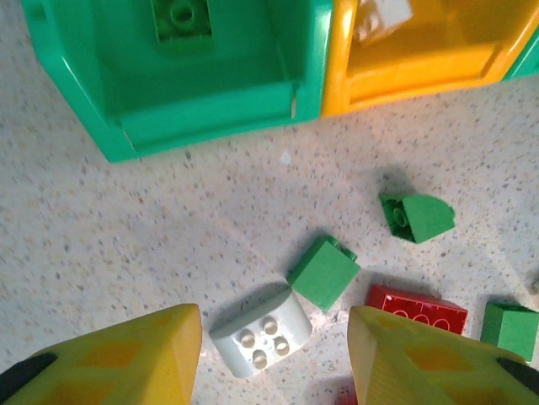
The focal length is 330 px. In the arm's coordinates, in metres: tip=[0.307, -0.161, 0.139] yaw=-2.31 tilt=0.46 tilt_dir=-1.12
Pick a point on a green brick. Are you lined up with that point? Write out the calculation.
Green brick: pixel (509, 325)
Where the gripper would land: (240, 244)
Error right in the picture: about 0.195 m
Error up in the picture: about -0.063 m
Picture right, in the arm's axes = (cos(yaw), sin(yaw)) = (cos(-2.31), sin(-2.31)) = (-0.674, -0.739)
Picture up, in the arm's axes = (-sin(yaw), cos(yaw)) = (0.739, -0.674)
Move = error right * picture right + error up * picture up = 0.195 * (-0.674, -0.739) + (-0.063) * (0.739, -0.674) = (-0.178, -0.102) m
Target = tip + move = (0.307, -0.161) + (-0.178, -0.102) = (0.129, -0.263) m
Length of the move = sqrt((-0.178)^2 + (-0.102)^2) = 0.205 m
Lined up (within 0.02 m)? 0.205 >= 0.02, so no
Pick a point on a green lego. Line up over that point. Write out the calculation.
Green lego: pixel (326, 269)
Where the gripper would land: (240, 244)
Error right in the picture: about 0.054 m
Error up in the picture: about -0.016 m
Picture right, in the arm's axes = (cos(yaw), sin(yaw)) = (cos(-2.31), sin(-2.31)) = (-0.674, -0.739)
Picture up, in the arm's axes = (-sin(yaw), cos(yaw)) = (0.739, -0.674)
Move = error right * picture right + error up * picture up = 0.054 * (-0.674, -0.739) + (-0.016) * (0.739, -0.674) = (-0.048, -0.029) m
Target = tip + move = (0.307, -0.161) + (-0.048, -0.029) = (0.259, -0.190) m
Length of the move = sqrt((-0.048)^2 + (-0.029)^2) = 0.056 m
Lined up before moving (within 0.02 m)? 0.056 >= 0.02, so no
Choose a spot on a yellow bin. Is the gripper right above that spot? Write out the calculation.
Yellow bin: pixel (440, 31)
Where the gripper would land: (240, 244)
Error right in the picture: about 0.136 m
Error up in the picture: about 0.144 m
Picture right, in the arm's axes = (cos(yaw), sin(yaw)) = (cos(-2.31), sin(-2.31)) = (-0.674, -0.739)
Picture up, in the arm's axes = (-sin(yaw), cos(yaw)) = (0.739, -0.674)
Move = error right * picture right + error up * picture up = 0.136 * (-0.674, -0.739) + 0.144 * (0.739, -0.674) = (0.015, -0.198) m
Target = tip + move = (0.307, -0.161) + (0.015, -0.198) = (0.322, -0.359) m
Length of the move = sqrt(0.015^2 + (-0.198)^2) = 0.199 m
Lined up (within 0.02 m)? 0.199 >= 0.02, so no
